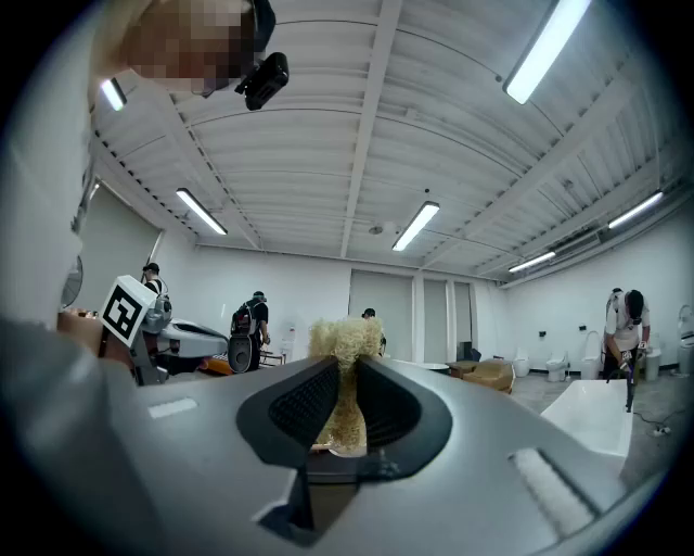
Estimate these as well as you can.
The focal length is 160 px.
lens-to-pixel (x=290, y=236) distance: 3.1 meters
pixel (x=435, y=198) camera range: 1.8 meters
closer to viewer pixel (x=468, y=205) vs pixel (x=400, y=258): pixel (x=468, y=205)
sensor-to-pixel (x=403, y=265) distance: 3.5 meters
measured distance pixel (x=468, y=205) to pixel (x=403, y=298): 2.4 meters
